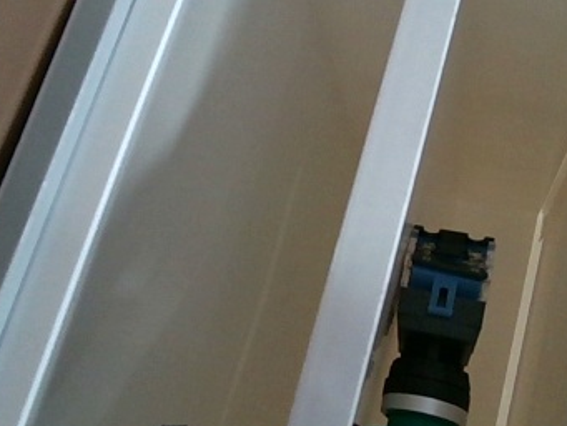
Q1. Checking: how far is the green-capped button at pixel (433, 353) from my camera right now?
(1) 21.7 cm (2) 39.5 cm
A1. 1

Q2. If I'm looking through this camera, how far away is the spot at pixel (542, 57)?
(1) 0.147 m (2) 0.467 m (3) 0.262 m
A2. 3

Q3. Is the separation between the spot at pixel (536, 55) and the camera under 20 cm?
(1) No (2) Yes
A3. 1

